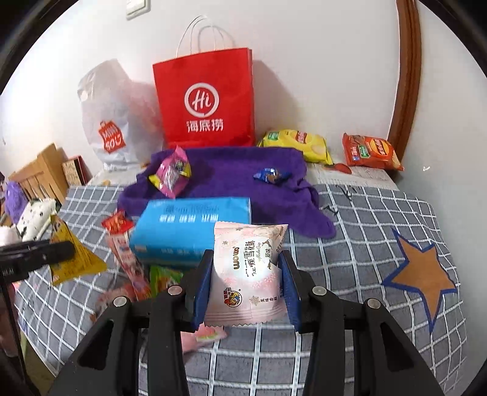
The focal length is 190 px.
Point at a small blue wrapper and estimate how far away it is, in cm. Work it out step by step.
Position in the image: (269, 175)
Endpoints: (258, 172), (286, 179)
Size in pixels = sqrt((286 - 258)^2 + (179 - 172)^2) = 29 px
True size: about 5.9 cm
Distance = focal length * true size / size in pixels = 190 * 5.9 / 29 = 38.7 cm
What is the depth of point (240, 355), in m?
0.146
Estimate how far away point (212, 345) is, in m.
0.154
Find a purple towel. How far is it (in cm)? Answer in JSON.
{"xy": [222, 171], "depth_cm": 40.8}
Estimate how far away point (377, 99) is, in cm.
39.6
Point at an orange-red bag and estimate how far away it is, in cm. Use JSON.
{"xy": [362, 150], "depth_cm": 42.4}
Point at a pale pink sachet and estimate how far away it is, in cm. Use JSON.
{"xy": [246, 292], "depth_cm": 9.3}
